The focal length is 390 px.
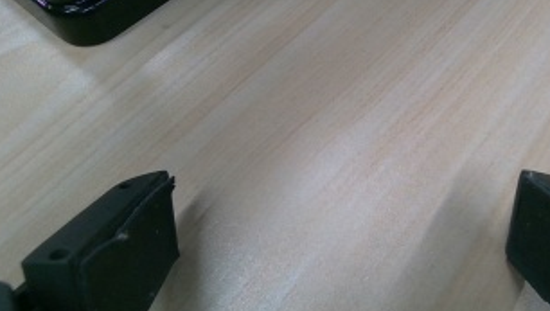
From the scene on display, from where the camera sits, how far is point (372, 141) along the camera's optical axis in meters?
0.114

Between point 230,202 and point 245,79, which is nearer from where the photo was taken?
point 230,202

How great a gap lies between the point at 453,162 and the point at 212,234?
70 millimetres

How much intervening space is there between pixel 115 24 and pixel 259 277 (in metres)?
0.098

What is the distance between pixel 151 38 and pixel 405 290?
114 mm

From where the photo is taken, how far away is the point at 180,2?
146 mm

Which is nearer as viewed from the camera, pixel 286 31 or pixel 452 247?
pixel 452 247

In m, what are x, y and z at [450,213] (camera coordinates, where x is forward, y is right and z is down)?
(0.101, 0.047, 0.016)

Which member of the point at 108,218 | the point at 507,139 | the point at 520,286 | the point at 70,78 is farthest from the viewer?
the point at 70,78

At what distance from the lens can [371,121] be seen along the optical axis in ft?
0.385

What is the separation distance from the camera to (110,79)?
0.428 ft

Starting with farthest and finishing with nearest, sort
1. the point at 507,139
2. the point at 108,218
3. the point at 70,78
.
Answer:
the point at 70,78, the point at 507,139, the point at 108,218

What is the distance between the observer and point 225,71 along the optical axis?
130 mm

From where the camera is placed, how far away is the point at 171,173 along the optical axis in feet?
0.370

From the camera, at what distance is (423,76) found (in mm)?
124

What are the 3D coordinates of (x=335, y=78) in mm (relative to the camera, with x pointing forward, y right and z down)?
(126, 20, -25)

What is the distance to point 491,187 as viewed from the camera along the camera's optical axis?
0.341ft

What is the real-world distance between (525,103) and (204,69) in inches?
4.07

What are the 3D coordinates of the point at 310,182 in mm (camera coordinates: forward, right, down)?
(109, 10, 8)

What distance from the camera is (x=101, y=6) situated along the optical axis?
0.428 ft

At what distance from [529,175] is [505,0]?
92 millimetres

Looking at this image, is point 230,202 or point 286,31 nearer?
point 230,202

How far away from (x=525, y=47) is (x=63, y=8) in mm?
153
